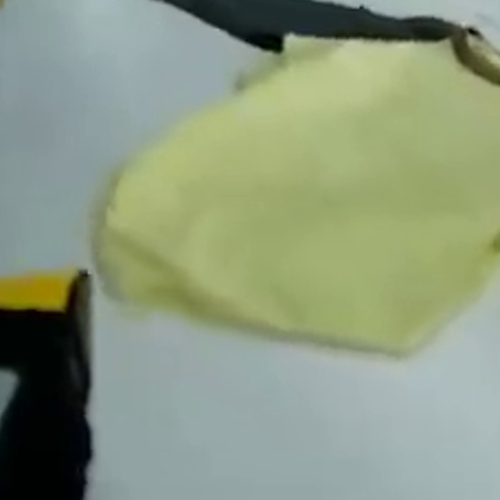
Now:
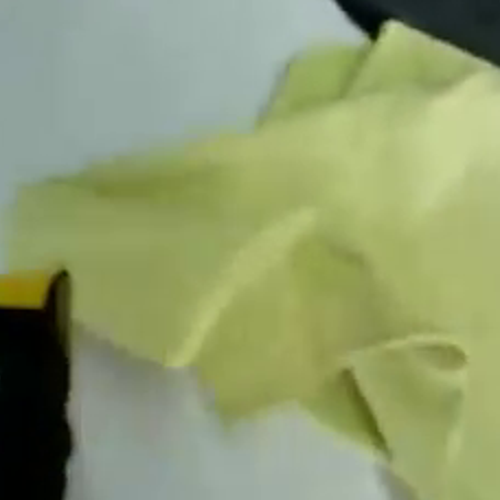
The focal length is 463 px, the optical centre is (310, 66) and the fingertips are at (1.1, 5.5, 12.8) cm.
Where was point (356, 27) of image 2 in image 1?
[265, 50]
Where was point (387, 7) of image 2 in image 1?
[278, 31]
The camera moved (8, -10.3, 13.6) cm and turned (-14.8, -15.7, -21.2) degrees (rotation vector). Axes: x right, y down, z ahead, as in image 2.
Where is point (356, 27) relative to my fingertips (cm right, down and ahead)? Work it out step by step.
Match in image 1: (265, 50)
Lens distortion: small
Corrected for the turn = (265, 50) rotated by (14.8, 15.7, 21.2) degrees = (424, -65)
Disparity in y = -65 - 27 = -92 px
Pixels from centre = -65 - 66 = -131 px
Depth = (focal length * move down - pixels from centre * move ahead) / disparity = (463 * (-10.3) - (-131) * 13.6) / (-92) = (-4768.9 - (-1781.6)) / (-92) = -2987.3 / (-92) = 32.5 cm
Right of the camera = (x - centre x) * depth / focal length = (356 - 310) * 32.5 / 463 = 3.2 cm
Down from the camera = (y - centre y) * depth / focal length = (27 - 66) * 32.5 / 463 = -2.7 cm
From the fingertips = (right, down, depth) - fingertips = (3.2, -2.7, 32.5) - (1.1, 5.5, 12.8) = (2.1, -8.2, 19.7) cm
Would the fingertips close on that exact spot? no
